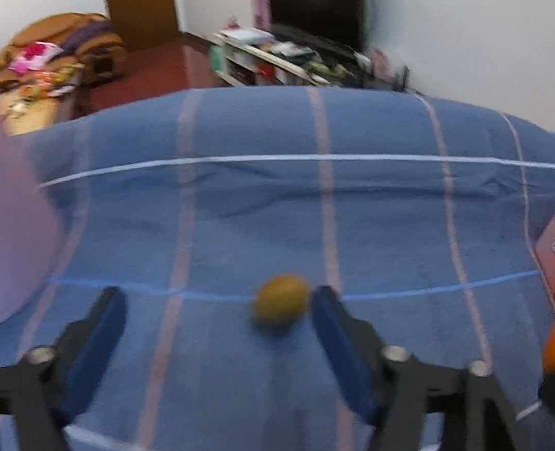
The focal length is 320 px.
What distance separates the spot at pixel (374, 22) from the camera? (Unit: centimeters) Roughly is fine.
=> I'd estimate 124 cm.
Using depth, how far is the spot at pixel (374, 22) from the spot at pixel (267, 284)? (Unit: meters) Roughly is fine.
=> My estimate is 1.55 m.
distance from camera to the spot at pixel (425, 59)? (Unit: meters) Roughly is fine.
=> It's 1.12 m away.
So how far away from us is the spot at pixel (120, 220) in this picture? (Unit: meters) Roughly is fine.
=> Depth: 0.20 m.
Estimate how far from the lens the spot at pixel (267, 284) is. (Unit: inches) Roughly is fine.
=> About 6 in.
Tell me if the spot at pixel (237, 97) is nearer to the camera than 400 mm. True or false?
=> True.
